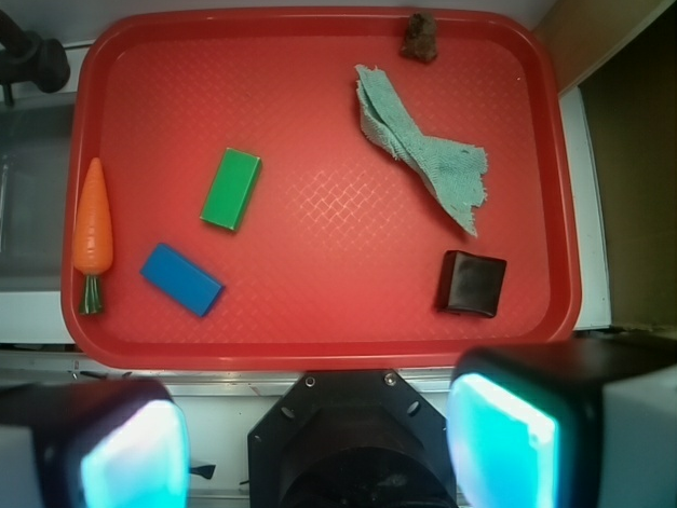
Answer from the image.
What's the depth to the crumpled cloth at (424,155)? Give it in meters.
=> 0.281
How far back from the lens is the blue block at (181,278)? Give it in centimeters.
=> 26.7
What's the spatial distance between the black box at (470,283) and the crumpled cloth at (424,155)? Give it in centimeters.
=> 10.4
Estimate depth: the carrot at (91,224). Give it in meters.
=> 0.261
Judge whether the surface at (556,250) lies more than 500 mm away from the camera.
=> no
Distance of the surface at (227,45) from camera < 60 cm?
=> yes
